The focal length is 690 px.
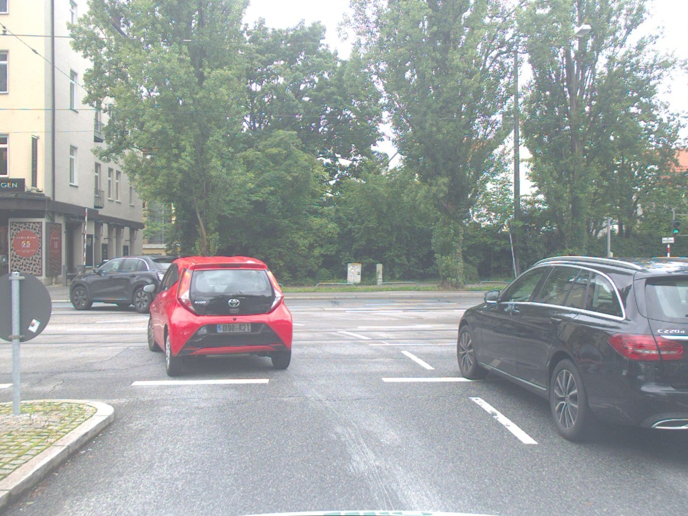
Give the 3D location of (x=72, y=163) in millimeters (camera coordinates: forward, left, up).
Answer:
(42221, 16510, 5494)

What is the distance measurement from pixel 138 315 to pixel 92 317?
1.14 metres

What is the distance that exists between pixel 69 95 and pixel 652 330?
41286 millimetres

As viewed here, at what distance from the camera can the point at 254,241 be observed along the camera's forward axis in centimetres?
3757

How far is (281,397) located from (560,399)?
2926 millimetres

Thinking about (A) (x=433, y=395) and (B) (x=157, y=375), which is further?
(B) (x=157, y=375)

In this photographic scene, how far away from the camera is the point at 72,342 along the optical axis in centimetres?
1218

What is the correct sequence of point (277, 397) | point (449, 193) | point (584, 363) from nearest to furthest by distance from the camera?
point (584, 363), point (277, 397), point (449, 193)

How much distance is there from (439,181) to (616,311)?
2437 cm

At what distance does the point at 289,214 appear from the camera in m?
38.0

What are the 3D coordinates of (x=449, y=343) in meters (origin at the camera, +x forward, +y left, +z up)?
(11.67, -1.78, -1.37)

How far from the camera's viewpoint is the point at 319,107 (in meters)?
46.2

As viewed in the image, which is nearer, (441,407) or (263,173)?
(441,407)

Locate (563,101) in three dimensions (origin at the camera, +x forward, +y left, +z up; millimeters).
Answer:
(40045, -12692, 8617)

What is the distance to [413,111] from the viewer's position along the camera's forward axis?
28555 millimetres

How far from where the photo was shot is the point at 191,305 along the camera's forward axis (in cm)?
847

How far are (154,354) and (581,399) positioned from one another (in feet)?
22.9

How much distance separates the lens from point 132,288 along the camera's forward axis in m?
19.1

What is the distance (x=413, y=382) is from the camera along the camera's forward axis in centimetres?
825

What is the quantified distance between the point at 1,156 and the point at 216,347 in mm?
42251

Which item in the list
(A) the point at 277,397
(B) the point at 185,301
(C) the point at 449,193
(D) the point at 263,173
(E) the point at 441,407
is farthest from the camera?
(D) the point at 263,173

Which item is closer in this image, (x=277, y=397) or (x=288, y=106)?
(x=277, y=397)

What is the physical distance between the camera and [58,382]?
851 centimetres
